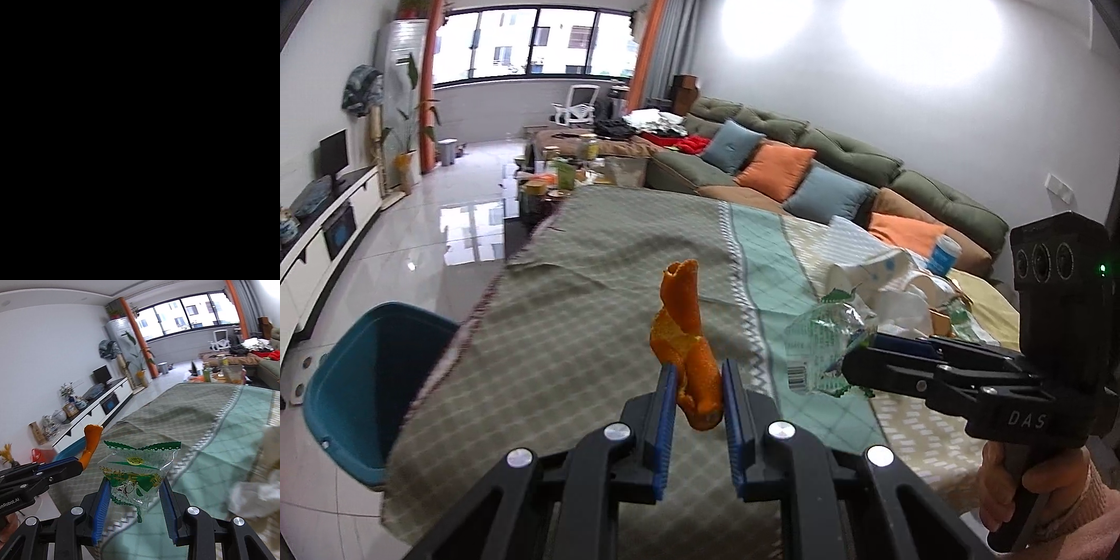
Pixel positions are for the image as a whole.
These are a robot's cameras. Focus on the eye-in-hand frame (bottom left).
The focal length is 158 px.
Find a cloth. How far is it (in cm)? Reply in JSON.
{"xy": [213, 444], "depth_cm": 21.5}
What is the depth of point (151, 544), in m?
0.135
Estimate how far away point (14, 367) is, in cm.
131.7
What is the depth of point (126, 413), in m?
2.394
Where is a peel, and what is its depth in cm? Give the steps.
Location: (91, 441)
Edge pixels: (82, 467), (95, 424)
Size in pixels = sqrt((95 - 82)^2 + (467 - 424)^2) = 45 px
Real size: about 5.4 cm
Distance = focal length * real size / size in pixels = 158 * 5.4 / 45 = 19.0 cm
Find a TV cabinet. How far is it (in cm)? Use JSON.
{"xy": [95, 413], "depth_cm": 208.0}
